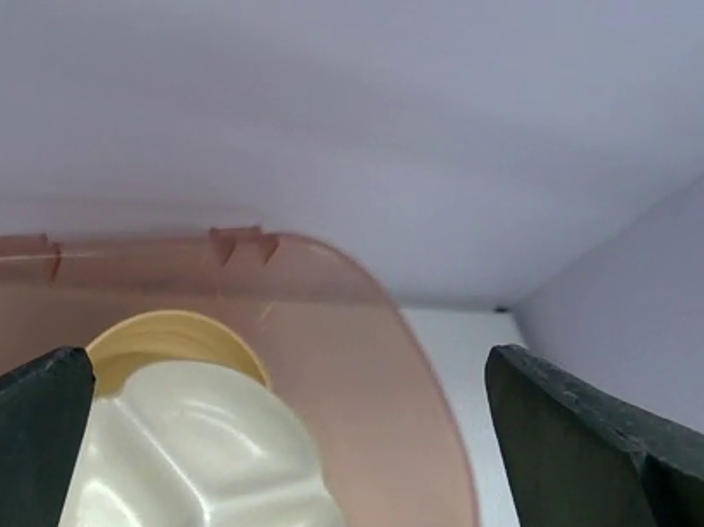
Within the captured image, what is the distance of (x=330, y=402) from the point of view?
1.995 ft

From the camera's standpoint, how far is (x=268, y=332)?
2.026 ft

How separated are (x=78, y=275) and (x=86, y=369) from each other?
328mm

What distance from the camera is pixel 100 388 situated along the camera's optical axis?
0.44 meters

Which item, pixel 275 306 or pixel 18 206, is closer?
pixel 18 206

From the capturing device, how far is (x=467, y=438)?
78.7 cm

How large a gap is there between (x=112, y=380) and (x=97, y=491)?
0.09 metres

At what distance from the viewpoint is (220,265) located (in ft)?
1.74

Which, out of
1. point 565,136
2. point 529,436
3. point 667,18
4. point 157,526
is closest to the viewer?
point 529,436

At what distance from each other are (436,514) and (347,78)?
0.33m

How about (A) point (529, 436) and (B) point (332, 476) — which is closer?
(A) point (529, 436)

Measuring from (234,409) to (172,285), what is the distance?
11.1cm

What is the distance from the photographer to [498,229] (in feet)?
2.50

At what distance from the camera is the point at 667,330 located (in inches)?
31.88

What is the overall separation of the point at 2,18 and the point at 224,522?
32.8 centimetres

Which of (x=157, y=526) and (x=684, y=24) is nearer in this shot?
(x=157, y=526)

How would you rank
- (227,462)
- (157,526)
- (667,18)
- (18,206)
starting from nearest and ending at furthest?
(157,526) < (227,462) < (18,206) < (667,18)

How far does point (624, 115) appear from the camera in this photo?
651 millimetres

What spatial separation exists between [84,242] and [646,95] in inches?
19.92

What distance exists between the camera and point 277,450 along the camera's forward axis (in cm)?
48.0

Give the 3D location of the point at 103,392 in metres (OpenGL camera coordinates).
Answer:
(-0.167, -0.086, -0.438)

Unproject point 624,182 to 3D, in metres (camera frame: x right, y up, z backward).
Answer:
(0.298, 0.088, -0.758)

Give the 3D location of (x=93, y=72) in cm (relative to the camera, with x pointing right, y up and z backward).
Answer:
(-16.3, 12.0, -41.6)
